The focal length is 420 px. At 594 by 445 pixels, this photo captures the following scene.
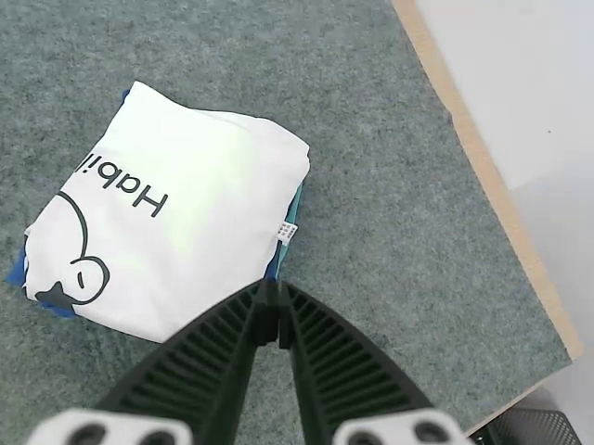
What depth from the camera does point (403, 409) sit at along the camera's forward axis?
0.083m

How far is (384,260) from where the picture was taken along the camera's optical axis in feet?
1.312

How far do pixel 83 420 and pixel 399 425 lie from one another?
55 mm

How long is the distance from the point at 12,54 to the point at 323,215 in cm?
29.0

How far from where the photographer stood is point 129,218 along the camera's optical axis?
0.876 feet

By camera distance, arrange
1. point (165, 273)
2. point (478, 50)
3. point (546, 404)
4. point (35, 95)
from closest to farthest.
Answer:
1. point (165, 273)
2. point (35, 95)
3. point (478, 50)
4. point (546, 404)

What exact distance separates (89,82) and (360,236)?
0.272 m

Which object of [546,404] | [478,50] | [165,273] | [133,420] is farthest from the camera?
[546,404]

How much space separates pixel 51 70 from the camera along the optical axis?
1.124ft

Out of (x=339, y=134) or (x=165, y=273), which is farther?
(x=339, y=134)

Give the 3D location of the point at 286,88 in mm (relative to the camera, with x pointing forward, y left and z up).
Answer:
(421, 20, 135)

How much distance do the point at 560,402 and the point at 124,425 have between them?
3.369 feet

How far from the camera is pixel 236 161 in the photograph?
286 millimetres

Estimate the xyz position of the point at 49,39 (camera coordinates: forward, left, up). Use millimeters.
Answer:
(350, 215, 154)

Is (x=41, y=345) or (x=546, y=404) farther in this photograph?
(x=546, y=404)

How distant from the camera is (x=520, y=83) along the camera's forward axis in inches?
17.52

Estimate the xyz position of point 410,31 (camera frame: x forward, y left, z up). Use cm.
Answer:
(50.9, -12.7, 23.3)

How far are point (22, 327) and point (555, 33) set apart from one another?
0.515m

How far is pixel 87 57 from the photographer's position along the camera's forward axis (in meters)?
0.357

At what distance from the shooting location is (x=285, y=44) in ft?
1.437

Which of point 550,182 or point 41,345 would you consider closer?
point 41,345

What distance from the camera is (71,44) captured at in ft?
1.167

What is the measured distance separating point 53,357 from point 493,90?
48.8 centimetres
